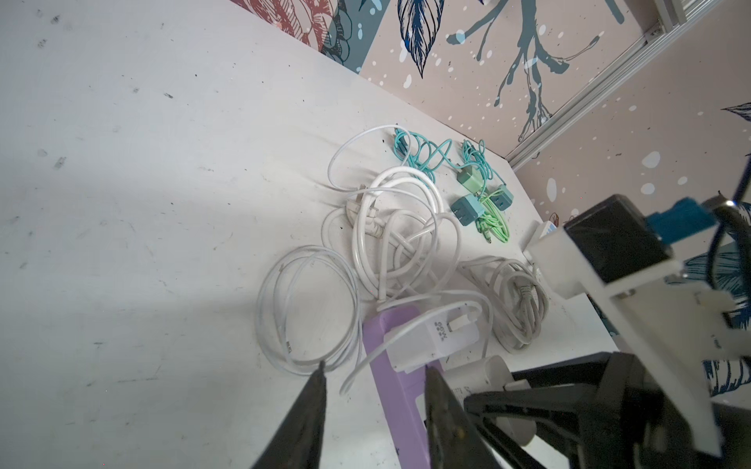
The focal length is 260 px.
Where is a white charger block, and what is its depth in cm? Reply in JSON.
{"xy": [436, 339], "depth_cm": 17.9}
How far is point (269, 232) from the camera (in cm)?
23.7
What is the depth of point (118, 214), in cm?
18.0
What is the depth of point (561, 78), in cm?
67.1
